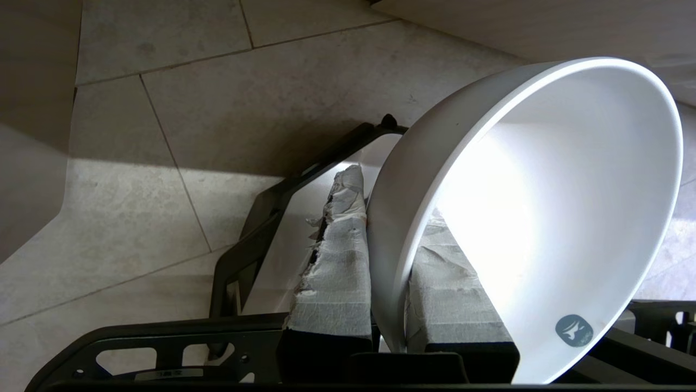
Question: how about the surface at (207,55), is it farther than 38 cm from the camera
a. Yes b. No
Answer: a

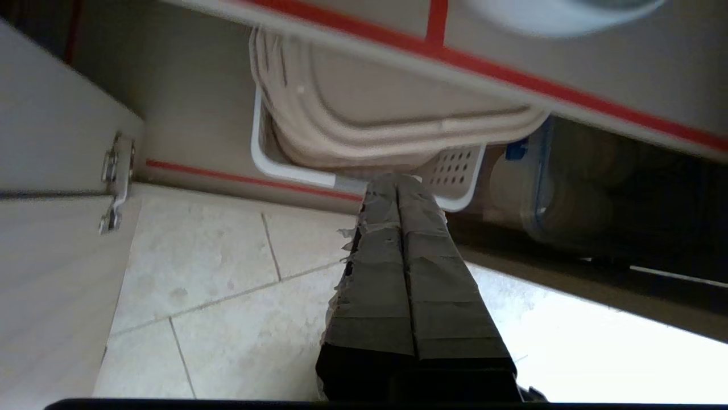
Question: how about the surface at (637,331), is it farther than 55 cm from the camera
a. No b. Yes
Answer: b

